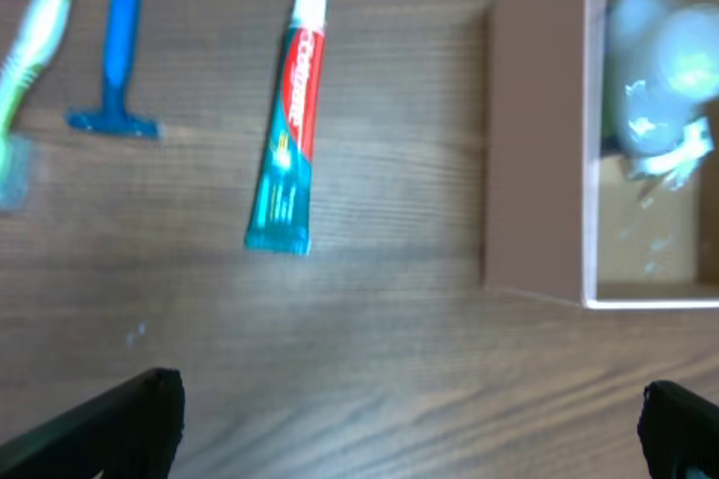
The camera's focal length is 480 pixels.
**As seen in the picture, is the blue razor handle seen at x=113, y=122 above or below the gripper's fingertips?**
Above

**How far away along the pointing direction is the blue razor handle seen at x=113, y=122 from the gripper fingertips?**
16.3 centimeters

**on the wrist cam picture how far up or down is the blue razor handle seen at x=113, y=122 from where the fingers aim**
1.5 centimeters up

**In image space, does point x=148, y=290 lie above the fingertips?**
Yes

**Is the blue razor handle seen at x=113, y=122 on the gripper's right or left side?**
Left

